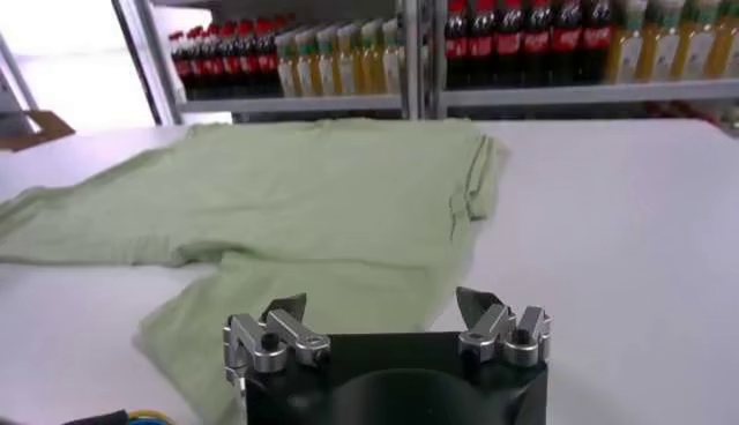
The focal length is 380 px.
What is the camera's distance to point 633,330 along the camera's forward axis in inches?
8.60

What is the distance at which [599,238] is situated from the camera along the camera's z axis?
0.949 ft

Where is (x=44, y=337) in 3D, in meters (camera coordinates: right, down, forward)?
(-0.228, 0.083, 0.263)

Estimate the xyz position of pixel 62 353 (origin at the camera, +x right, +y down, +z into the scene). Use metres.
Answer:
(-0.204, 0.090, 0.249)

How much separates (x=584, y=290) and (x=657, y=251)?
7.3 cm

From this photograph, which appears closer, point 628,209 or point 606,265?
point 606,265

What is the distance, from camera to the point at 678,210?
0.306m

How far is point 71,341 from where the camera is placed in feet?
0.844

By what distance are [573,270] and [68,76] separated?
3.012 metres

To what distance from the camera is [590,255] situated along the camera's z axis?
10.81 inches

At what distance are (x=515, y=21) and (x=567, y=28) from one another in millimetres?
90

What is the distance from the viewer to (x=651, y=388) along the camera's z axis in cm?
19.0

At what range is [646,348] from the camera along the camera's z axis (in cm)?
20.8

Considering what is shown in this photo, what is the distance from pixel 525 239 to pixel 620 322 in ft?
0.296

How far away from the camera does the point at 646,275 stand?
0.830 feet

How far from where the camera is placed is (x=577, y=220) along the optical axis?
12.20 inches

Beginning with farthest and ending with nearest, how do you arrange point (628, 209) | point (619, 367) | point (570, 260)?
point (628, 209), point (570, 260), point (619, 367)

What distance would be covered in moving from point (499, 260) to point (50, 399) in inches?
11.62

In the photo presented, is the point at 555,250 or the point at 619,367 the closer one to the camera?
the point at 619,367

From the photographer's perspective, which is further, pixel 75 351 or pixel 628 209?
pixel 628 209

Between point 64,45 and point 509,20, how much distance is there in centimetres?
269.3

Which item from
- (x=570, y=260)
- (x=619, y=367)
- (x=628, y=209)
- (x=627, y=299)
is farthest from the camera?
(x=628, y=209)

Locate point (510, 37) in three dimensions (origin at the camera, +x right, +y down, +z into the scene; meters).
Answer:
(0.231, -0.302, 0.641)
